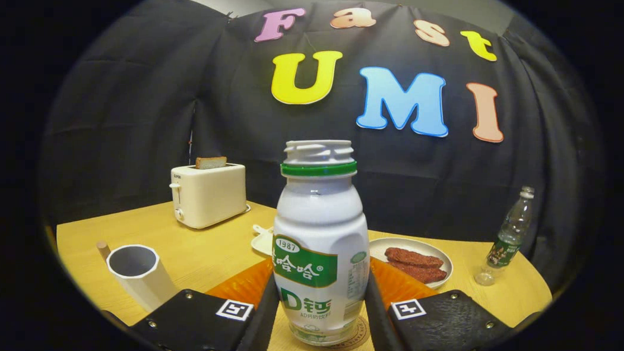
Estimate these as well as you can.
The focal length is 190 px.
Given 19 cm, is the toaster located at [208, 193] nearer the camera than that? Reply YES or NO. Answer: NO
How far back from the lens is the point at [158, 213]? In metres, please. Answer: about 0.473 m
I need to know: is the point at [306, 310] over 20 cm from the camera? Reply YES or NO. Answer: NO
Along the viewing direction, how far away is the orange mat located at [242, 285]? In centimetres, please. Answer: about 9.2 cm
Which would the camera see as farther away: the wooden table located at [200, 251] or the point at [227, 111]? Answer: the point at [227, 111]
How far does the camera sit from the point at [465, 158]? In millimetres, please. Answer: about 548 mm
